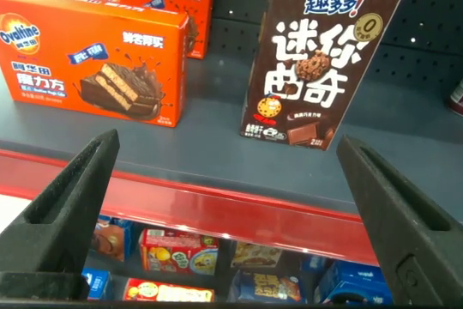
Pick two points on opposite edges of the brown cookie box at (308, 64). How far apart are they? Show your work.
Actual span ≈ 8.9 cm
Edges: (257, 53), (362, 77)
Span in the image = √((362 - 257)² + (77 - 53)²) = 108 px
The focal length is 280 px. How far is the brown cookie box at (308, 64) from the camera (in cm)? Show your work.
Distance = focal length × actual span / span in the image = 280 × 8.9 / 108 = 23.1 cm
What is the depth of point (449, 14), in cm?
38.3
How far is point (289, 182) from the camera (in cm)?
24.0
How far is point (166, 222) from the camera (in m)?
0.236
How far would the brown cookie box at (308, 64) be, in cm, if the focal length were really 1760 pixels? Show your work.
Distance = focal length × actual span / span in the image = 1760 × 8.9 / 108 = 145.0 cm
